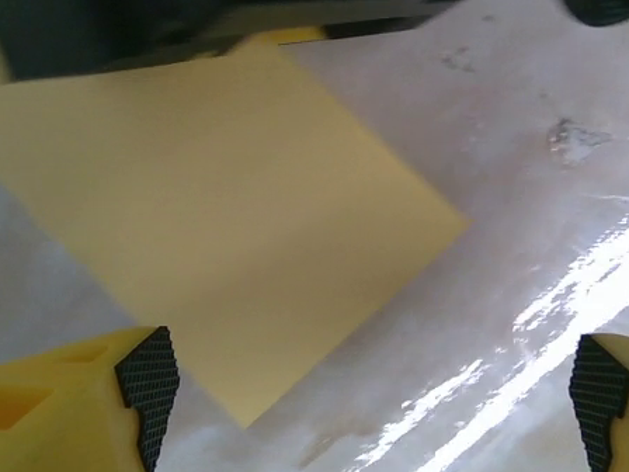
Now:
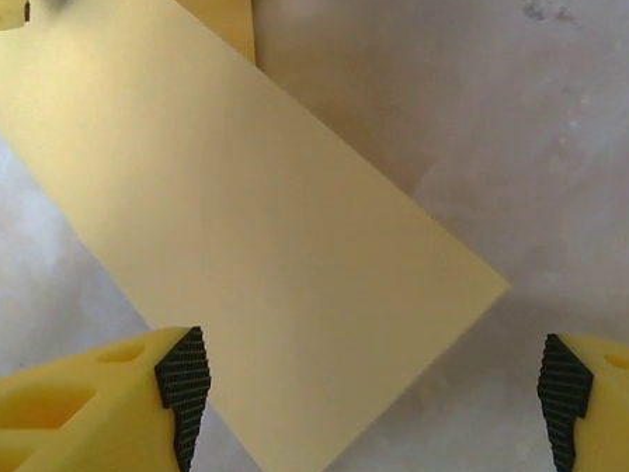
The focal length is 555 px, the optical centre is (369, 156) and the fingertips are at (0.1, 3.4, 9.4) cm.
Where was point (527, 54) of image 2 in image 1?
[444, 90]
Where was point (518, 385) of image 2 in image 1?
[430, 318]
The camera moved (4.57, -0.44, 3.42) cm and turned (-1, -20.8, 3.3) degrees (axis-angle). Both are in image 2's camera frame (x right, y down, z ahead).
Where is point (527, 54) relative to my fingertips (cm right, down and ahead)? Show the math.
Same point in image 1: (444, 90)
Lens distortion: small
Without the rotation = (444, 90) rotated by (1, 20.8, -3.3) degrees = (666, 60)
Disparity in x = 666 − 527 = 139 px
Pixels from centre = 666 − 369 = 297 px
Depth = (focal length × move right − pixels from centre × move ahead) / disparity = (555 × 4.57 − 297 × 3.42) / 139 = (2536.35 − 1015.74) / 139 = 1520.61 / 139 = 10.9 cm
Right of the camera = (x − centre x) × depth / focal length = (527 − 369) × 10.9 / 555 = 3.1 cm
Down from the camera = (y − centre y) × depth / focal length = (54 − 156) × 10.9 / 555 = -2.0 cm
Offset = (right, down, depth) − fingertips = (3.1, -2.0, 10.9) − (0.1, 3.4, 9.4) = (3.0, -5.4, 1.5) cm
Between the fingers? no
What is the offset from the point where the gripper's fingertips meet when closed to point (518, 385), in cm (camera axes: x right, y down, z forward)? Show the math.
Same point in image 1: (430, 318)
Lens distortion: small
Without the rotation = (430, 318) rotated by (1, 20.8, -3.3) degrees = (662, 316)
Disparity in x = 662 − 518 = 144 px
Pixels from centre = 662 − 369 = 293 px
Depth = (focal length × move right − pixels from centre × move ahead) / disparity = (555 × 4.57 − 293 × 3.42) / 144 = (2536.35 − 1002.06) / 144 = 1534.29 / 144 = 10.7 cm
Right of the camera = (x − centre x) × depth / focal length = (518 − 369) × 10.7 / 555 = 2.9 cm
Down from the camera = (y − centre y) × depth / focal length = (385 − 156) × 10.7 / 555 = 4.4 cm
Offset = (right, down, depth) − fingertips = (2.9, 4.4, 10.7) − (0.1, 3.4, 9.4) = (2.8, 1.0, 1.3) cm
Between the fingers? maybe
